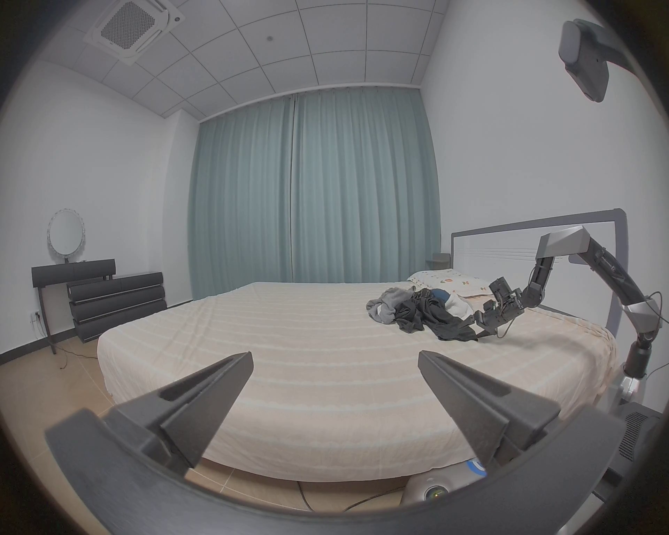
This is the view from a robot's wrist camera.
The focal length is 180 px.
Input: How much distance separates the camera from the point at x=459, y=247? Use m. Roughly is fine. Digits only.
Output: 1.4
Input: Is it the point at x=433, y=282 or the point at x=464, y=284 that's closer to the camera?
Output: point at x=464, y=284
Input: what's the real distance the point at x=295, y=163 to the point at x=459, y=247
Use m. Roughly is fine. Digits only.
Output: 1.9
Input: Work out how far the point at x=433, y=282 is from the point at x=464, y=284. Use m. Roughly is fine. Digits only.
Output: 0.2
